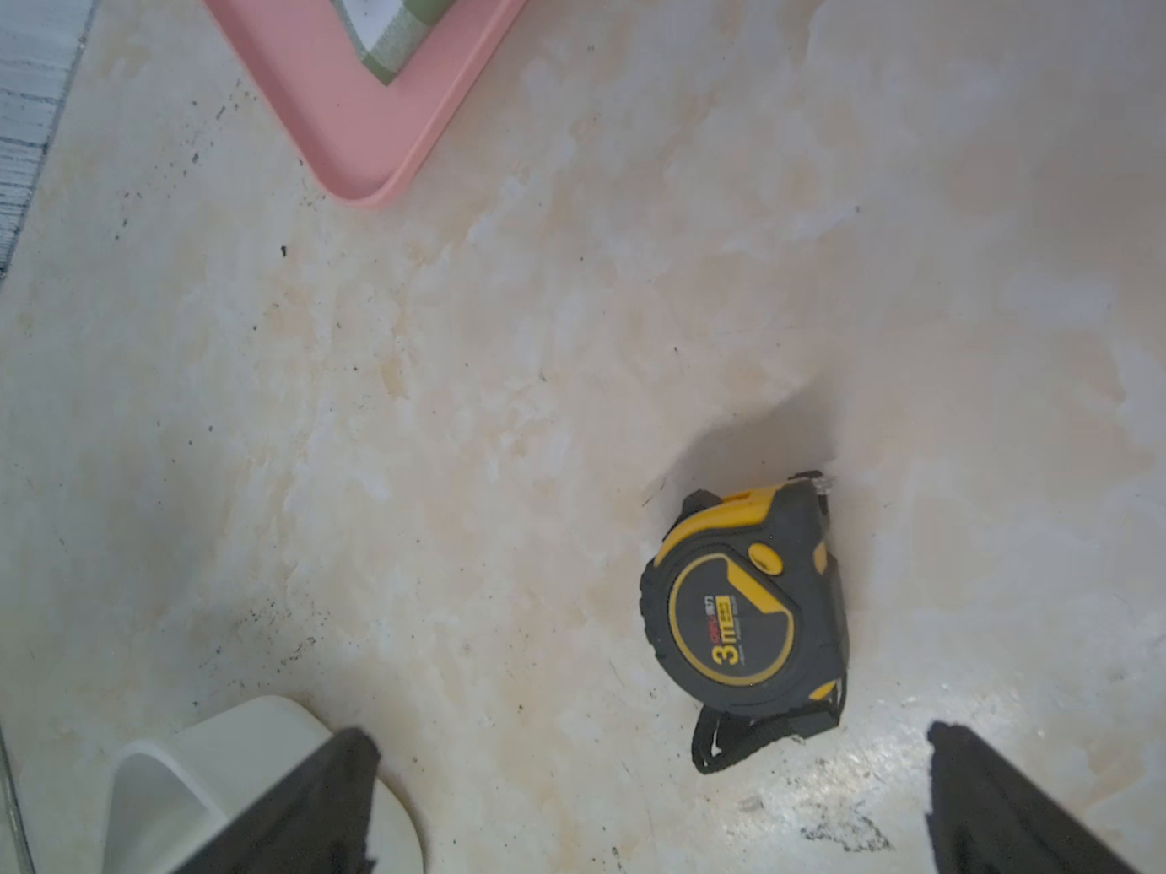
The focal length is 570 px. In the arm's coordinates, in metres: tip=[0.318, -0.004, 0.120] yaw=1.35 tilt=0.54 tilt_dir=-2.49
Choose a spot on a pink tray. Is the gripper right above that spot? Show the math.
Pink tray: at (366, 127)
Going straight down, the gripper lands at: (770, 571)
Gap right in the image: about -0.184 m
Gap up in the image: about 0.145 m
Image right, in the arm's axes = (cos(yaw), sin(yaw)) = (cos(1.35), sin(1.35)) = (0.219, 0.976)
Image up, in the arm's axes = (-sin(yaw), cos(yaw)) = (-0.976, 0.219)
Move = gap right * image right + gap up * image up = -0.184 * (0.219, 0.976) + 0.145 * (-0.976, 0.219) = (-0.182, -0.148) m
New position = tip + move = (0.318, -0.004) + (-0.182, -0.148) = (0.136, -0.152) m
Distance to move = sqrt((-0.182)^2 + (-0.148)^2) = 0.235 m
Lined up (within 0.02 m)? 0.235 >= 0.02, so no
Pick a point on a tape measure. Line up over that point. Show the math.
Tape measure: at (743, 612)
Going straight down, the gripper lands at: (770, 571)
Gap right in the image: about -0.007 m
Gap up in the image: about -0.013 m
Image right, in the arm's axes = (cos(yaw), sin(yaw)) = (cos(1.35), sin(1.35)) = (0.219, 0.976)
Image up, in the arm's axes = (-sin(yaw), cos(yaw)) = (-0.976, 0.219)
Move = gap right * image right + gap up * image up = -0.007 * (0.219, 0.976) + (-0.013) * (-0.976, 0.219) = (0.011, -0.010) m
New position = tip + move = (0.318, -0.004) + (0.011, -0.010) = (0.329, -0.014) m
Distance to move = sqrt(0.011^2 + (-0.010)^2) = 0.015 m
Lined up before the move (within 0.02 m)? 0.015 < 0.02, so yes
